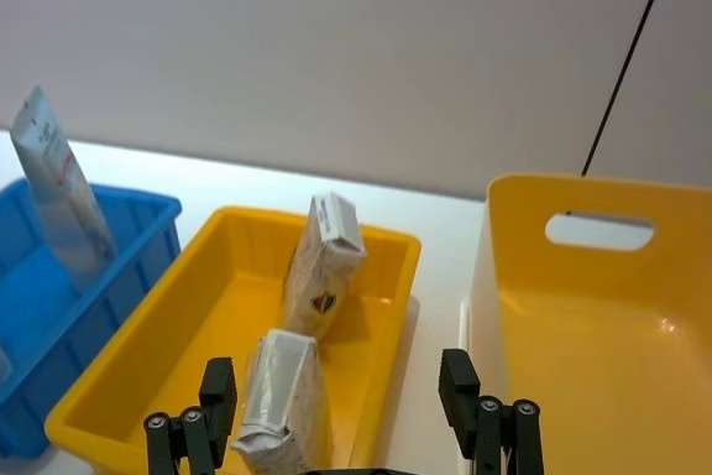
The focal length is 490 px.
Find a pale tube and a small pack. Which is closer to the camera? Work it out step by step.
Pale tube: pixel (58, 179), depth ≈ 34.9 cm
Small pack: pixel (282, 403), depth ≈ 20.2 cm
Compare the depths: 20.2 < 34.9
Closer to the camera: small pack
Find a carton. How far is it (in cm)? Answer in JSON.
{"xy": [322, 267], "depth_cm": 34.2}
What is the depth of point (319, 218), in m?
0.352
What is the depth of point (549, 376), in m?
0.388
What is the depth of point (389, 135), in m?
0.564
